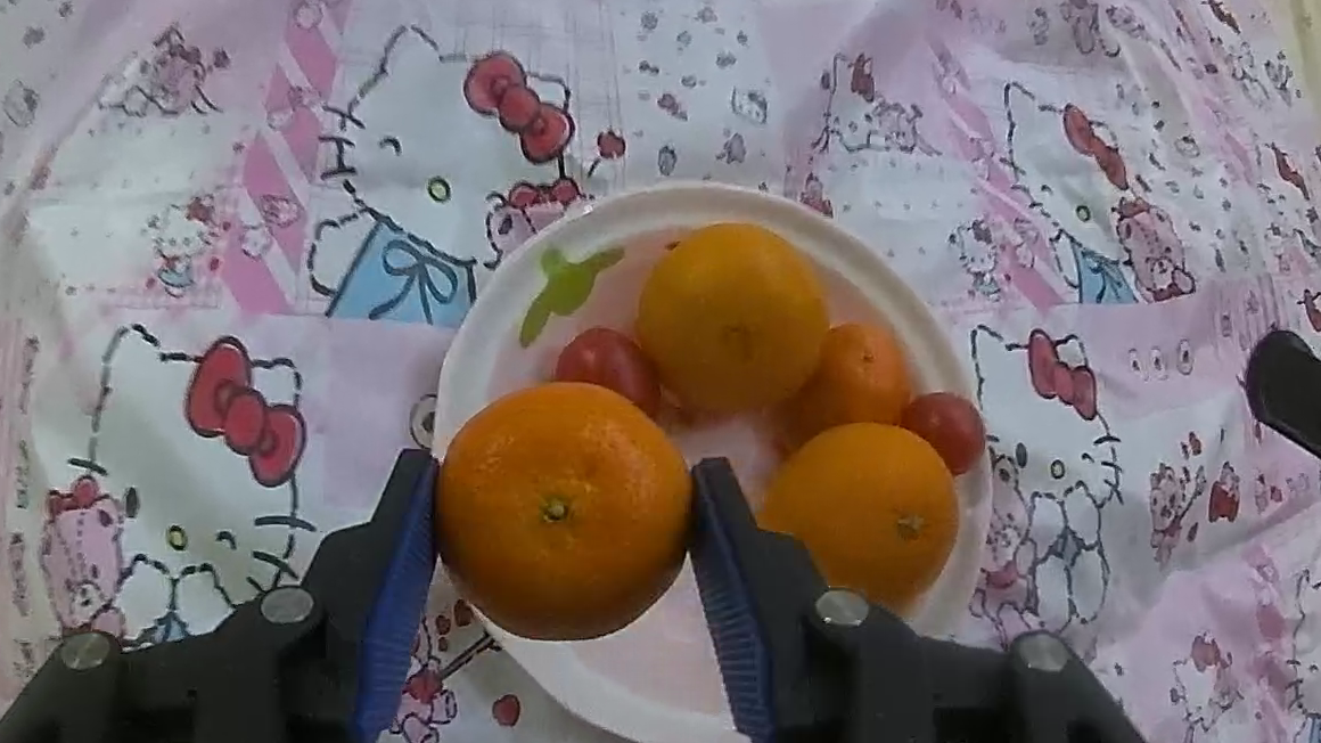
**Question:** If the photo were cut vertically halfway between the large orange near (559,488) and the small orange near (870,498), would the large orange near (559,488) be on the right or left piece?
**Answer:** left

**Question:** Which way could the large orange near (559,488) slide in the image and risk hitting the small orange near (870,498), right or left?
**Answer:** right

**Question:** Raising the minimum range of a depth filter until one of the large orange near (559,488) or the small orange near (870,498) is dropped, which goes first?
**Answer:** the large orange

